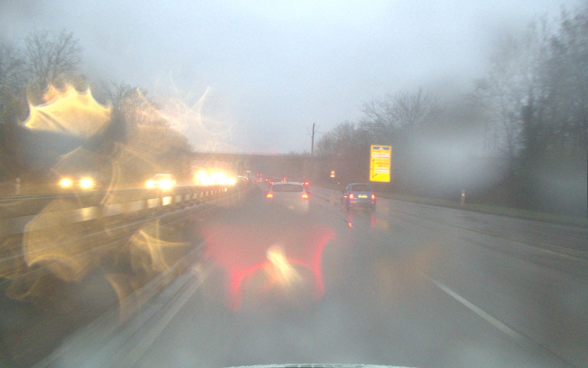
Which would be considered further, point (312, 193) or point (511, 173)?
point (511, 173)

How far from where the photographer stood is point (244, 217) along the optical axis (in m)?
17.7

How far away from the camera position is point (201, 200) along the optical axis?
56.9ft

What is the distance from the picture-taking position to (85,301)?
5.94 meters

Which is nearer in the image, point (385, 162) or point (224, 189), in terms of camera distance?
point (224, 189)

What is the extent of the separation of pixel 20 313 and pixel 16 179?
126ft

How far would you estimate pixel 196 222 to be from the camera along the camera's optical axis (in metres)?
16.8

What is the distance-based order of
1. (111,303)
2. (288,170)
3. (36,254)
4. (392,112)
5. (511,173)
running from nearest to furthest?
(36,254)
(111,303)
(288,170)
(511,173)
(392,112)

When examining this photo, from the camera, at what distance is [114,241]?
762 centimetres

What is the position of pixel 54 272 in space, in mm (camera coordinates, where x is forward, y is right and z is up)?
(5549, -2742, -973)

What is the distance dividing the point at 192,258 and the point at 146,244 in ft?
5.45

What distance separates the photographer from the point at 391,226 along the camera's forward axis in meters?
60.1

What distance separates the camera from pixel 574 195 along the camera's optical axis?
2754 centimetres

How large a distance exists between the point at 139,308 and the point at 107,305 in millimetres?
382

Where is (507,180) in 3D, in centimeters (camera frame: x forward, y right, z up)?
(3479, 1472, 1)

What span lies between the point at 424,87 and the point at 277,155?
148 feet

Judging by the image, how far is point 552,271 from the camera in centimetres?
899

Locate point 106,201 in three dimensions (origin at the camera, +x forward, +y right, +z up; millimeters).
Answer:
(7654, -2982, -297)

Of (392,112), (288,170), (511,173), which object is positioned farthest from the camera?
(392,112)

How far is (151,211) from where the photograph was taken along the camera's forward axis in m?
10.8

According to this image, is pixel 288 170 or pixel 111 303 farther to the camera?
pixel 288 170

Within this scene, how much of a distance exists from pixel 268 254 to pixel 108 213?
32.6 feet

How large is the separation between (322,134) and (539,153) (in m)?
31.7
